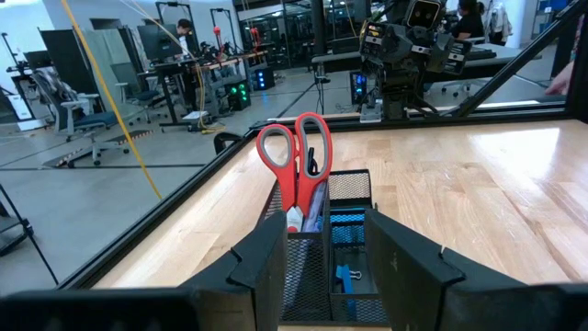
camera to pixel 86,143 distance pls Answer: Around 4.106 meters
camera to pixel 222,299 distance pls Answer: Around 0.043 meters
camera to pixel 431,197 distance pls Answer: Around 0.419 meters
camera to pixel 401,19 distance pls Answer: Around 0.570 meters
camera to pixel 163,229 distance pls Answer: Around 0.433 meters
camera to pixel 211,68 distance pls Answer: Around 4.625 meters
